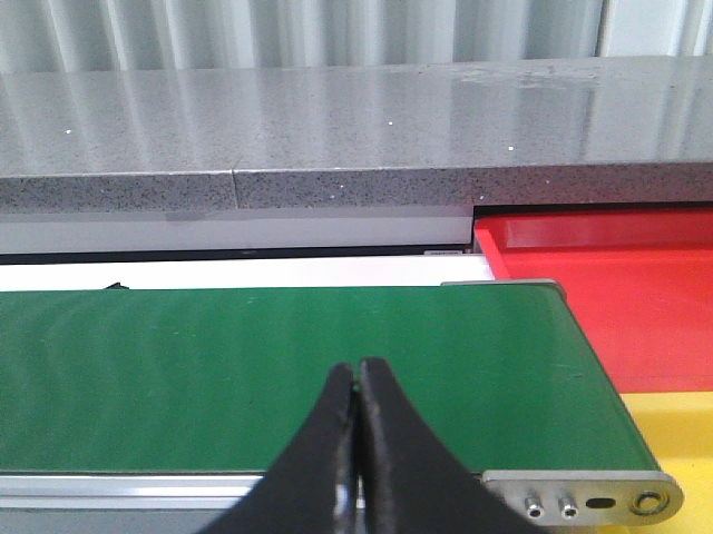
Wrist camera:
For alignment with the yellow tray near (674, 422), what lateral step should the arm take?

Right: 6.9 inches.

Camera distance of the yellow tray?

12.2 inches.

From the wrist camera's point of view, how high or low is the yellow tray relative to the gripper's aim?

Down: 5.0 inches.

